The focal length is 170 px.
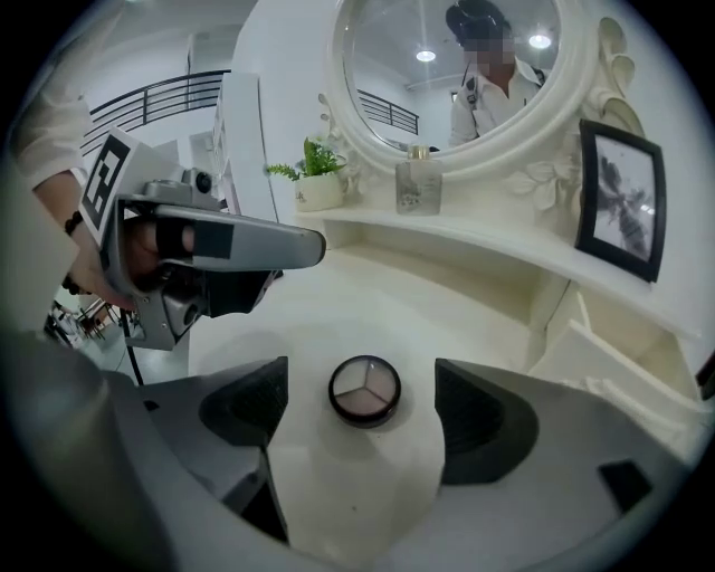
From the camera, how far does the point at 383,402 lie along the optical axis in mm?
94

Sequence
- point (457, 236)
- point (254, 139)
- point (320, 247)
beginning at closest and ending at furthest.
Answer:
point (320, 247)
point (457, 236)
point (254, 139)

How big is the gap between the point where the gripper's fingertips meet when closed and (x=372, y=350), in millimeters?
49

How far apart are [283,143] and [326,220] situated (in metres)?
0.75

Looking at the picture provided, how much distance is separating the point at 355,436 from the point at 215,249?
14.1 cm

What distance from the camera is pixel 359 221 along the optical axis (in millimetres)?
267

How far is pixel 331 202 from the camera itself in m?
0.37

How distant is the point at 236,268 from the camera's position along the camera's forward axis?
0.08 m

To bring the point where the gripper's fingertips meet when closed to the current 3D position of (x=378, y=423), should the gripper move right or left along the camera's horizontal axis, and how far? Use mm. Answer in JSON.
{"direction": "right", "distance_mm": 19}

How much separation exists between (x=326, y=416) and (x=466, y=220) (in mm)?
257

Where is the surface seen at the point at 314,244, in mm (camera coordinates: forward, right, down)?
(100, -28, -23)

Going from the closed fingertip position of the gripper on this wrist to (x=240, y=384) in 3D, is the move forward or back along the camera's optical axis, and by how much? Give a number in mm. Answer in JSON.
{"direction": "back", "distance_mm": 59}

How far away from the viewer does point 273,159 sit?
871mm

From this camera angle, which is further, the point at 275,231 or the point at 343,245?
the point at 343,245

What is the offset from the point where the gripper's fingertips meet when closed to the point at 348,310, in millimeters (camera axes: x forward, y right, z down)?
(98, -8, -18)

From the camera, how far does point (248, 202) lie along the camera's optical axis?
100.7cm

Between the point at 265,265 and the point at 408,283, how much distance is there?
0.658ft

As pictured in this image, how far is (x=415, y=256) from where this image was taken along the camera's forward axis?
12.66 inches

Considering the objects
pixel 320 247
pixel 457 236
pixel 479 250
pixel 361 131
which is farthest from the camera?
pixel 361 131

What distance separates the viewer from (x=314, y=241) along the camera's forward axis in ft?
0.32

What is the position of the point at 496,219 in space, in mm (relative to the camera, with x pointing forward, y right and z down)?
(200, 200, -91)

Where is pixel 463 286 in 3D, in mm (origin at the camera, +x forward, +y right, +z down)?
(221, 148, 7)

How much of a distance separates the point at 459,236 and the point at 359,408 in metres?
0.17

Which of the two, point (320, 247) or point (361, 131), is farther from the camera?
point (361, 131)

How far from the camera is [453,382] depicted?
0.06 metres

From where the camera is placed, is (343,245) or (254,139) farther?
(254,139)

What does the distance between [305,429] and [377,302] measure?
0.508 feet
